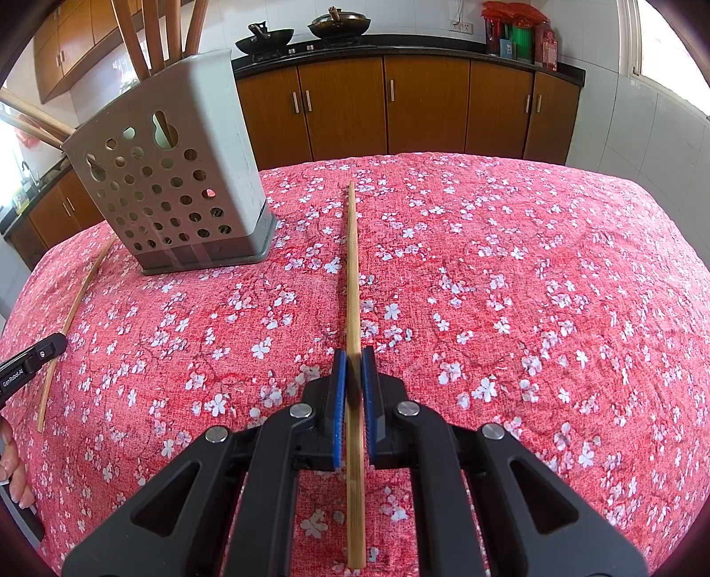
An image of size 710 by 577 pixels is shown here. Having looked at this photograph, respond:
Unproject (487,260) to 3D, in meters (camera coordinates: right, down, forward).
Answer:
(0.090, -0.019, 0.170)

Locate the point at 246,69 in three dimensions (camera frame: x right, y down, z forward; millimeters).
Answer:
(-503, -1016, 889)

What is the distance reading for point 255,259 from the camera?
0.185 meters

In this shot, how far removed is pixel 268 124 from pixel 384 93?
1.867 ft

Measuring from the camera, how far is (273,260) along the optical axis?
186 millimetres

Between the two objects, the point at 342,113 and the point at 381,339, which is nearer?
the point at 381,339

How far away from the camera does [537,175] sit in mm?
259

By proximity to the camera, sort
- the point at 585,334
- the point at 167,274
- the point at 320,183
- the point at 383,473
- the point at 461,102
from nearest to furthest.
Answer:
the point at 383,473 < the point at 585,334 < the point at 167,274 < the point at 320,183 < the point at 461,102

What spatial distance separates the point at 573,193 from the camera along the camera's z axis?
23.3 centimetres

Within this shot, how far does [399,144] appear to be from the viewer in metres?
1.238

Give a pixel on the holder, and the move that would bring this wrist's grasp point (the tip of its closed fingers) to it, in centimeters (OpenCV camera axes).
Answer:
(177,177), offset (-10.8, -10.3, 0.2)

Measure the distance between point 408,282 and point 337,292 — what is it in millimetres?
43

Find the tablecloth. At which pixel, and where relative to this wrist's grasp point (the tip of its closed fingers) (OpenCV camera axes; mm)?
[532, 289], offset (115, -36, 22)

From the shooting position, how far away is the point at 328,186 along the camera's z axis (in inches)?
9.70

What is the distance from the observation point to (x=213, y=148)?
12.1cm

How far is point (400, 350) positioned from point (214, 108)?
0.163 metres

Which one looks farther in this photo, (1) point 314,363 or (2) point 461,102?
(2) point 461,102

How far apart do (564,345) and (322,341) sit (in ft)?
0.454

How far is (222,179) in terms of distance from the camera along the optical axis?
13.7cm
